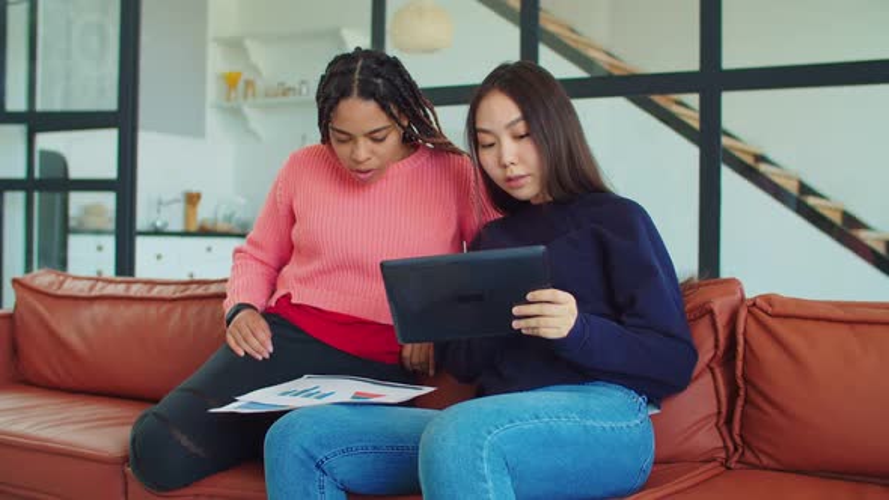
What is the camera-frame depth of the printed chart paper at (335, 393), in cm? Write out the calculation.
Edge pixels: (209, 409), (428, 393)
Real size across the view ≈ 38.0 cm
Size in pixels = √((428 - 209)² + (409 - 393)²) = 220 px
Focal length ≈ 860 px
Distance = focal length · real size / size in pixels = 860 · 38.0 / 220 = 148.5 cm
